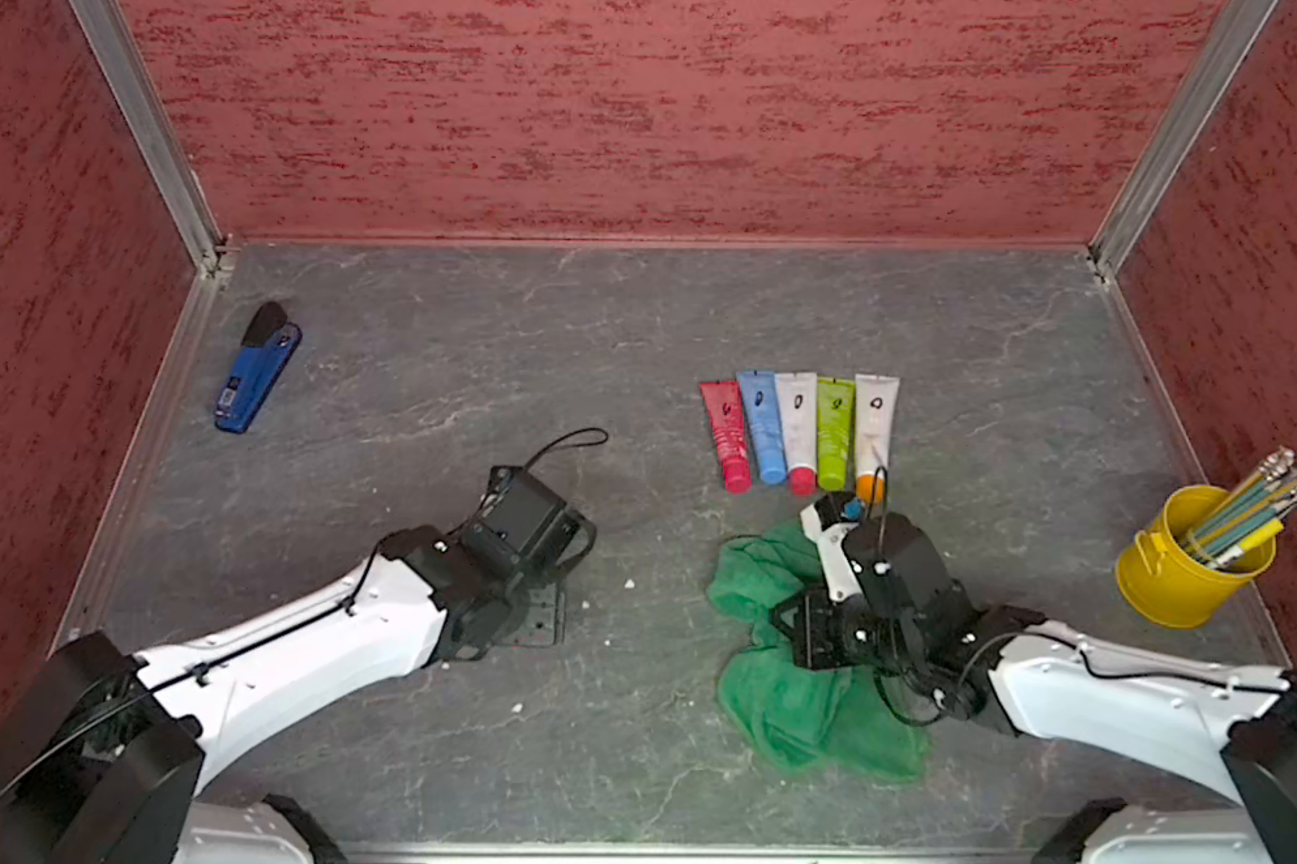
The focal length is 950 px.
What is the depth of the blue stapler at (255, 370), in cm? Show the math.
True size: about 15.9 cm
Edges: (225, 432), (285, 308)
Apparent size = sqrt((285 - 225)^2 + (432 - 308)^2) = 138 px
Distance from the camera = focal length * true size / apparent size = 950 * 15.9 / 138 = 109.5 cm
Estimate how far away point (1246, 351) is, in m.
1.014
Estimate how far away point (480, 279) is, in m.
1.201
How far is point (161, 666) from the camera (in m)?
0.469
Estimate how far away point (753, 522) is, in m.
1.004
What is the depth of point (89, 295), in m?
1.002
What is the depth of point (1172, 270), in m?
1.148
